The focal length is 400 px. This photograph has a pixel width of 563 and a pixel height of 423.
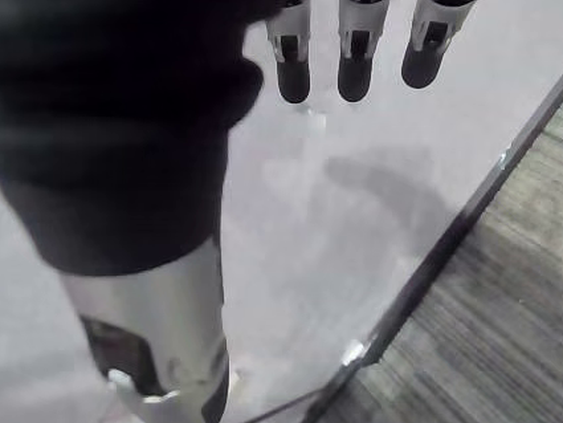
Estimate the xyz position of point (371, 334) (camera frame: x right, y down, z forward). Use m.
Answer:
(0.129, 0.175, 0.571)

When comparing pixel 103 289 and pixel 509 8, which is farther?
pixel 509 8

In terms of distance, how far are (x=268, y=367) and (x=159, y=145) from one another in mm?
377

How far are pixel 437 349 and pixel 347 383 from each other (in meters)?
0.17

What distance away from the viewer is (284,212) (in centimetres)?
27.0

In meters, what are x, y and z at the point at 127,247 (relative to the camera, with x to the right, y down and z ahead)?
(-0.026, 0.006, 0.068)

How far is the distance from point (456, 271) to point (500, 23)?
411 millimetres

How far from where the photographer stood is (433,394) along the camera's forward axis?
24.60 inches

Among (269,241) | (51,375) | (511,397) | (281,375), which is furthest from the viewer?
(511,397)

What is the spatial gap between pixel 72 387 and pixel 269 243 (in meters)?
0.14

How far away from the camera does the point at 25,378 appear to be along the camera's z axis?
205 mm

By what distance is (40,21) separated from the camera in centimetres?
4.1

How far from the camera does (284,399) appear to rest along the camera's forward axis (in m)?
0.48

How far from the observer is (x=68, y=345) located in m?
0.21

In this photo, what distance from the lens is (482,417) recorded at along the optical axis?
22.90 inches

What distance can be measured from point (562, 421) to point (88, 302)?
657mm

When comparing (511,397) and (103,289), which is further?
(511,397)

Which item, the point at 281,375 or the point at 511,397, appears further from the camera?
the point at 511,397

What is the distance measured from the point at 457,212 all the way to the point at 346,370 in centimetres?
28.0

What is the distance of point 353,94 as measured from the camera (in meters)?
0.19

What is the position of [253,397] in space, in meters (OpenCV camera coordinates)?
(-0.028, 0.189, 0.417)

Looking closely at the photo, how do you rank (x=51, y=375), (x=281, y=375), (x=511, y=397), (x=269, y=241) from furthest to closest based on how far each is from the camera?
(x=511, y=397) > (x=281, y=375) > (x=269, y=241) > (x=51, y=375)

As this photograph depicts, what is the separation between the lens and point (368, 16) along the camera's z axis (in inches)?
5.49
